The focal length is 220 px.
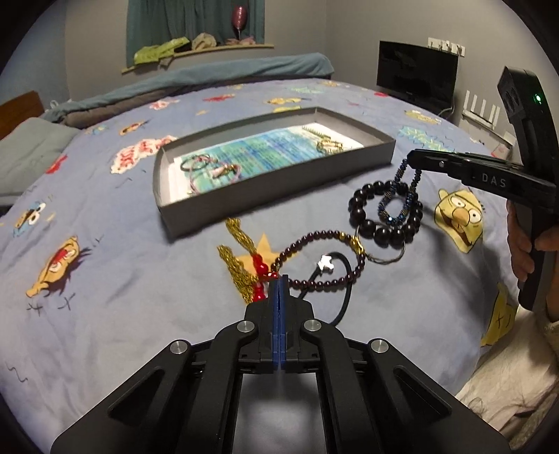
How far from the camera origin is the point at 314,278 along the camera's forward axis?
6.11 inches

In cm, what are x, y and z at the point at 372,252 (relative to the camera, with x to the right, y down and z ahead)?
(7.8, 1.8, 16.7)

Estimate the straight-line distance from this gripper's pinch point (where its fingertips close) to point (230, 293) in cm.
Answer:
3.9

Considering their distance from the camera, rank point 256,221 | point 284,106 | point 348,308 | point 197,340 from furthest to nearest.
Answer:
point 284,106 > point 256,221 > point 348,308 > point 197,340

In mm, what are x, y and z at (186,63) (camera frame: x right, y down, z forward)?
(-942, -1686, 1523)

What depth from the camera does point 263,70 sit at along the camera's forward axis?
973mm

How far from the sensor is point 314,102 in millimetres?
559

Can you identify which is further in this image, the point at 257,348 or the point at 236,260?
the point at 236,260

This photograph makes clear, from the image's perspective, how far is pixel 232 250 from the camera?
0.554ft

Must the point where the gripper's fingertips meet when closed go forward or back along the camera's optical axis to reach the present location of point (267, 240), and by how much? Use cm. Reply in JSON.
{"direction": "forward", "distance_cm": 4.4}

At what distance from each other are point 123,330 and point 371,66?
7.282 feet

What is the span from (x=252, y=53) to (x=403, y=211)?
2464mm

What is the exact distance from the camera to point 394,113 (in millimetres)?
511

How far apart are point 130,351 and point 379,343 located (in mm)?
151

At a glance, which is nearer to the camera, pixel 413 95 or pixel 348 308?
pixel 348 308

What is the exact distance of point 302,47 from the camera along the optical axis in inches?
70.68

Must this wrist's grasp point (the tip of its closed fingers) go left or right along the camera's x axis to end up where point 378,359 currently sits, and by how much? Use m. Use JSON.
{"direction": "right", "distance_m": 0.034}

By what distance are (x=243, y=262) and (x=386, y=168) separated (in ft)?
0.724

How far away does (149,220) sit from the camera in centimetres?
20.2

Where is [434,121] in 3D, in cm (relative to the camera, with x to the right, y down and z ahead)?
(52.1, -37.0, 51.3)

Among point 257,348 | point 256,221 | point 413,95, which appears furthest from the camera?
point 413,95

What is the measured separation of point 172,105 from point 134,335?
2.863 ft

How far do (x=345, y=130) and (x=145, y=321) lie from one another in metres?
0.372

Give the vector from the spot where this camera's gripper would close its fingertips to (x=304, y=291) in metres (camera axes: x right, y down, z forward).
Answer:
(0.018, 0.009, 0.019)

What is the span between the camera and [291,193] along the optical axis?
21.5cm

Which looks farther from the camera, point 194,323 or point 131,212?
point 131,212

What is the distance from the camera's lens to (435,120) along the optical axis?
20.60 inches
